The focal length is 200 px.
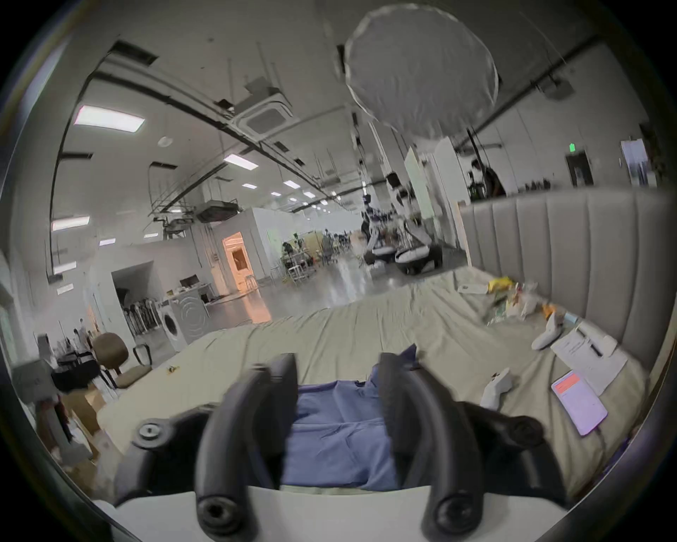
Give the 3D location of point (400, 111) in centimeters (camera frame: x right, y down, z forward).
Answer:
(36.3, -93.4, 89.1)

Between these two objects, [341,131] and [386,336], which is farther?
[341,131]

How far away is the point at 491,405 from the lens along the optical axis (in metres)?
0.248

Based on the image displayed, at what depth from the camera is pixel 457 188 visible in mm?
2397

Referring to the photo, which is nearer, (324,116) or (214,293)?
(324,116)

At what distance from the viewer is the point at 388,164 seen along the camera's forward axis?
5590 millimetres

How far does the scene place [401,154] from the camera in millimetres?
5387

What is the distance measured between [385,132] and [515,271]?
21.381 feet

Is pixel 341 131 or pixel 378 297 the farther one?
pixel 341 131

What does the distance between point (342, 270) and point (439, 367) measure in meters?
4.754

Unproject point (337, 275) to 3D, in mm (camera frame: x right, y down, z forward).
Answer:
(-16, 102, 4872)

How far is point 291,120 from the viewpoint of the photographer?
3014 mm

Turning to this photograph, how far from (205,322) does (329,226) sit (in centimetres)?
604.7

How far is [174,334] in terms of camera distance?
2194 millimetres

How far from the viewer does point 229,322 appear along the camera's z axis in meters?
3.619

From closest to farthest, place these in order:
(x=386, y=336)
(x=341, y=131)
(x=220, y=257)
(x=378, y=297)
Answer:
(x=386, y=336) < (x=378, y=297) < (x=341, y=131) < (x=220, y=257)

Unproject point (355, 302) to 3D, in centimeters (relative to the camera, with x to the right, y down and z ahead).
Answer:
(9.6, 17.8, 112.8)

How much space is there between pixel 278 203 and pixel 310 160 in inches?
100.62

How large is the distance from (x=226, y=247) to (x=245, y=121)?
6121 millimetres

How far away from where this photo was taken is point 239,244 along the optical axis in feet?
24.755

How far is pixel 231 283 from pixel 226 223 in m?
2.526

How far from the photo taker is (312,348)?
75.7 cm

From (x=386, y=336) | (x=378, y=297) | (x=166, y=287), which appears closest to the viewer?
(x=386, y=336)
